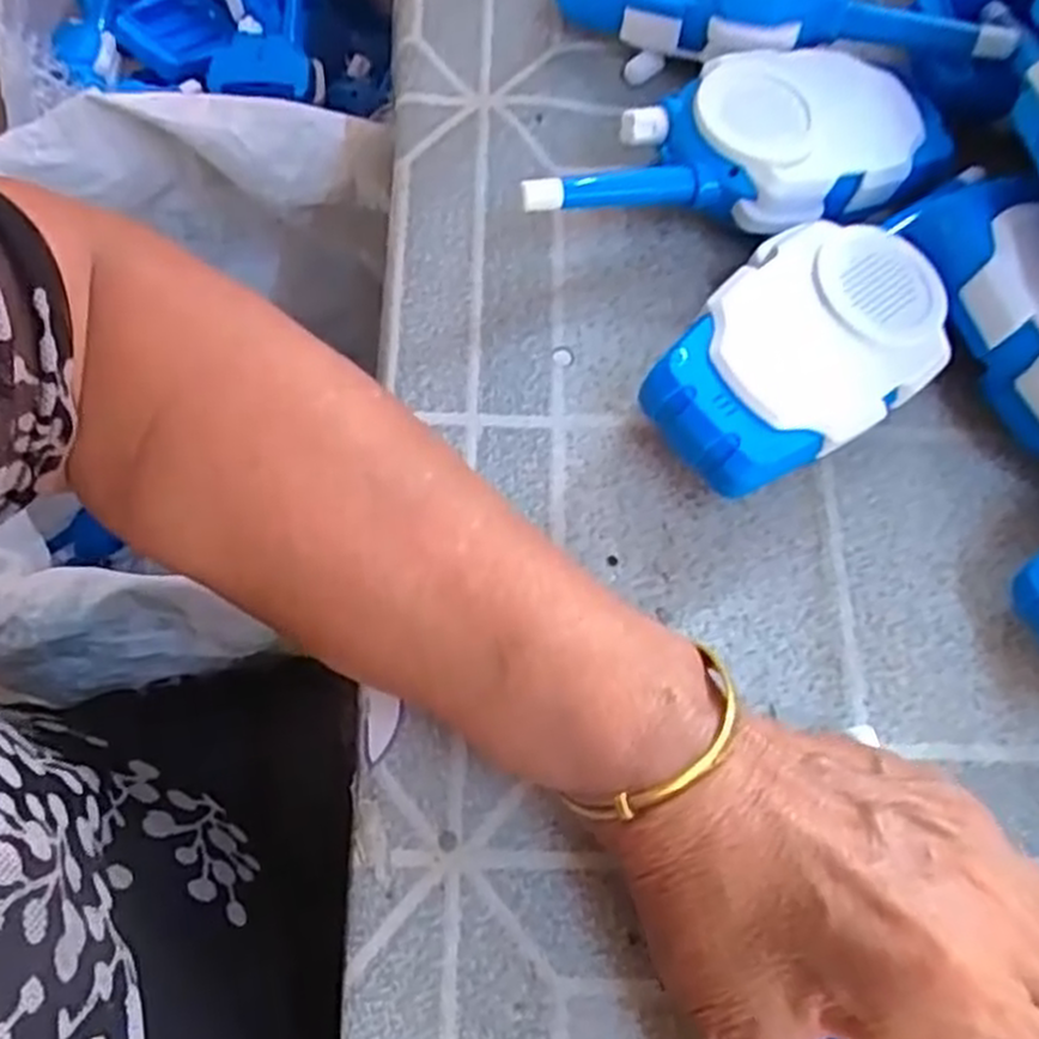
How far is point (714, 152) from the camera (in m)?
0.281
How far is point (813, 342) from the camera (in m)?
0.258
